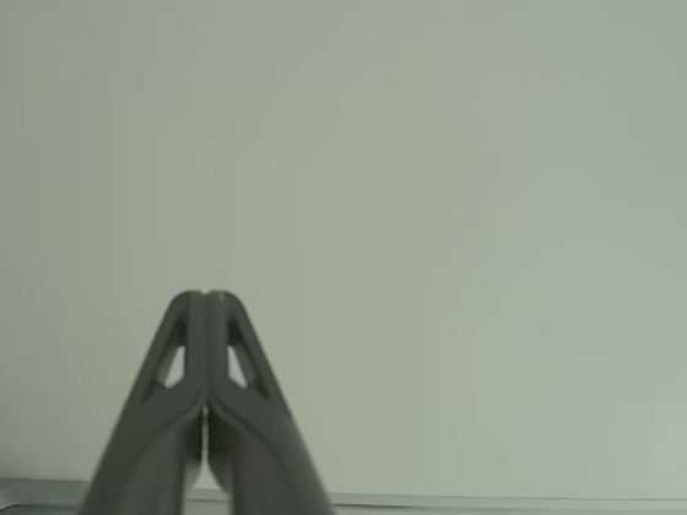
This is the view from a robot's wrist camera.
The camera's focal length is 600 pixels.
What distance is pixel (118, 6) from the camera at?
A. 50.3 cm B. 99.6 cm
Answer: A
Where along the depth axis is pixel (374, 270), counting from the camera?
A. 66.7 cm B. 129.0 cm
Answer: A
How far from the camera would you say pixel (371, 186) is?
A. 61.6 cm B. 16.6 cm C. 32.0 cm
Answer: A
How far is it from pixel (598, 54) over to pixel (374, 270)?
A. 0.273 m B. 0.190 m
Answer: A
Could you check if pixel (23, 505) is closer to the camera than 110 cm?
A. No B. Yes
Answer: B
